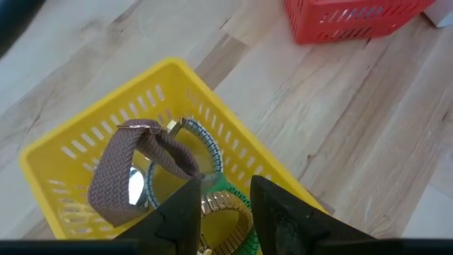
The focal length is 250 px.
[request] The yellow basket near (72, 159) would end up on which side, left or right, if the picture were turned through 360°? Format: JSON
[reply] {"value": "left"}
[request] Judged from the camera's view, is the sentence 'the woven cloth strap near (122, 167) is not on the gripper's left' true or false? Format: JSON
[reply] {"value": "false"}
